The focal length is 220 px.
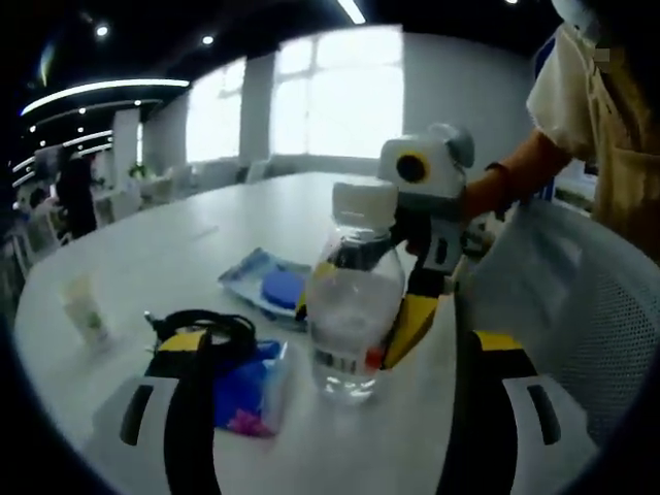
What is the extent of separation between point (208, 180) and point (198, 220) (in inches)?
81.97

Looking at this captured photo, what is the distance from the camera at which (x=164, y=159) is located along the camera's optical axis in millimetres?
3746

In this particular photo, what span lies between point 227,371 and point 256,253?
23.3 centimetres

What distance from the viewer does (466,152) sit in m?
0.147

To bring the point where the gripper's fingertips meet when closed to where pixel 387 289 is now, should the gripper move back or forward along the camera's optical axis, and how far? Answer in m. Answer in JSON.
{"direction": "back", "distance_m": 0.022}

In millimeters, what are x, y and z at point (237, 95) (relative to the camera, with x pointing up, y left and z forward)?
(2291, 1585, 2608)

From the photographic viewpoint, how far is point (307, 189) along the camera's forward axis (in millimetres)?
1115

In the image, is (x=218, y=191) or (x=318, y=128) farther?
(x=318, y=128)

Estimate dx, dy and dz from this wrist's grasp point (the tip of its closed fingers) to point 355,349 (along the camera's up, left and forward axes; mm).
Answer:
(-7, -11, -18)

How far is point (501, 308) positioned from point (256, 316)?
29.8 cm

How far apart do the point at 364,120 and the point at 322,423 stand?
100.09 inches

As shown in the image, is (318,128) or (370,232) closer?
(370,232)

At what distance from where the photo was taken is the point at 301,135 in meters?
2.521

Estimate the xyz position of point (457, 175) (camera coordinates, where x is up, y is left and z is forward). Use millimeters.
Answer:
(50, -91, 145)

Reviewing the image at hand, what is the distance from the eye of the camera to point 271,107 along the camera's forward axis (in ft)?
8.137

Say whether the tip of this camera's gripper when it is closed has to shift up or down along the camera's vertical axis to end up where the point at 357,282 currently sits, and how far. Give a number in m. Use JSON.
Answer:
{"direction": "up", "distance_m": 0.032}

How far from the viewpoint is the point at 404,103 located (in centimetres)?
191.5

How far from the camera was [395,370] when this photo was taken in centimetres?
18.4

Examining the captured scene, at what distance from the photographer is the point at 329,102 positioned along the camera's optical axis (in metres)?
2.231

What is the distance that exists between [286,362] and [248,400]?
5.8 cm

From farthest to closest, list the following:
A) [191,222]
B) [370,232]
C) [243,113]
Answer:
1. [243,113]
2. [191,222]
3. [370,232]

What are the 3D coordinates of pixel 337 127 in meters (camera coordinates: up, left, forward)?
(1.330, 0.012, 2.314)

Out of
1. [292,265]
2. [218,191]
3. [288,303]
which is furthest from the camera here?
[218,191]

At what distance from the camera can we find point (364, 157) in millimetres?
2322

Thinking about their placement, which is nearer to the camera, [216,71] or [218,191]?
[218,191]

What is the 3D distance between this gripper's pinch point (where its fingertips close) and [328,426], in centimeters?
9.8

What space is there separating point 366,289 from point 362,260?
0.045ft
